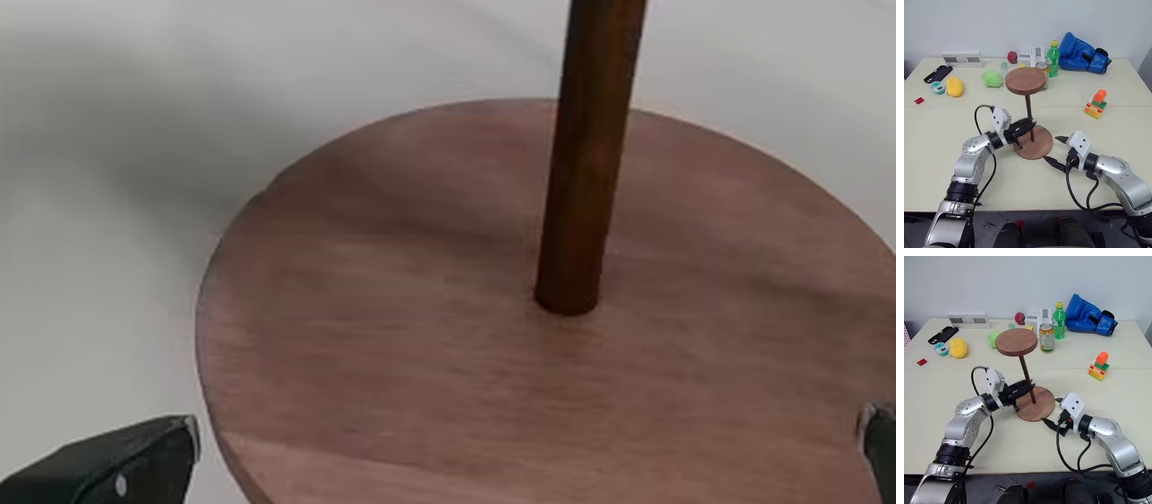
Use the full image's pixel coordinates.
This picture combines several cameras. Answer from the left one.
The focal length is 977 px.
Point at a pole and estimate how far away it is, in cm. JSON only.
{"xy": [610, 8], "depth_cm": 14.6}
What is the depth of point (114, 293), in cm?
20.5
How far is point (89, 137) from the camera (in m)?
0.244
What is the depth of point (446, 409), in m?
0.169
